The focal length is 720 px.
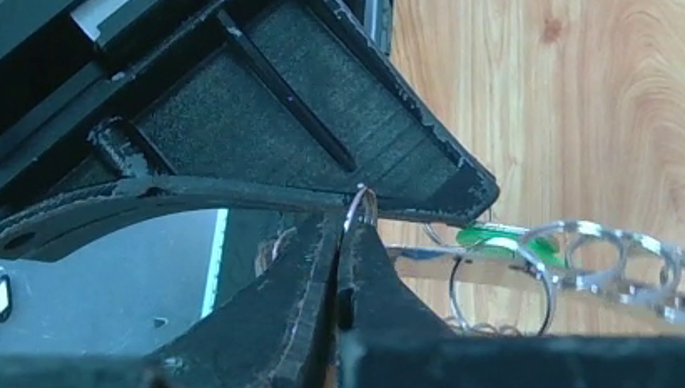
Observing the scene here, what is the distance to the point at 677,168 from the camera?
337 millimetres

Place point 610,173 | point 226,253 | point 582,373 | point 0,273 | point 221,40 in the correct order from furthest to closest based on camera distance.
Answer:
point 0,273 > point 226,253 > point 610,173 > point 221,40 > point 582,373

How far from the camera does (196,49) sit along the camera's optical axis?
171mm

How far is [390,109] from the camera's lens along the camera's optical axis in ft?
0.581

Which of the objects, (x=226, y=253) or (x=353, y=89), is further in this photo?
(x=226, y=253)

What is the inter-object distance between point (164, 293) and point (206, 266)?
1.68 inches

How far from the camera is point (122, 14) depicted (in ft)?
0.503

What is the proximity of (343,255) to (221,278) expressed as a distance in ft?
1.273

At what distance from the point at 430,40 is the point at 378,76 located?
30.3cm

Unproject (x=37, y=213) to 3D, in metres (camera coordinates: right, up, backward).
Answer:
(-0.066, -0.004, -0.159)

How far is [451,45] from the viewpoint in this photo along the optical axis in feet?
1.488

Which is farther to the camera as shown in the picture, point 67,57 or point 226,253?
point 226,253

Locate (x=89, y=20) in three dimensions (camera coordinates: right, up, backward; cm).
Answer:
(-5.4, 3.7, -15.3)

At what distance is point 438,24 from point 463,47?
0.103ft

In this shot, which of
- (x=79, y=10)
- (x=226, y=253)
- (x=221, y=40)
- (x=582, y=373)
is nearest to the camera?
(x=582, y=373)

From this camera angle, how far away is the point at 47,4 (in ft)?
0.497

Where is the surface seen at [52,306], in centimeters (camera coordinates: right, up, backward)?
(-24.3, -9.4, -61.9)

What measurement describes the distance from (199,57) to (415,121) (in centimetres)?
5.5

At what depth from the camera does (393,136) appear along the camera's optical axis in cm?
17.7

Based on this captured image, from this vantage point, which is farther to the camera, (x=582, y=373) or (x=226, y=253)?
(x=226, y=253)

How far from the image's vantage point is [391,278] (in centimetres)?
10.8

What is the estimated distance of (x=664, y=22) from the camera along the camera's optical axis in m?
0.368

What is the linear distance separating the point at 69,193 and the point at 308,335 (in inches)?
3.64
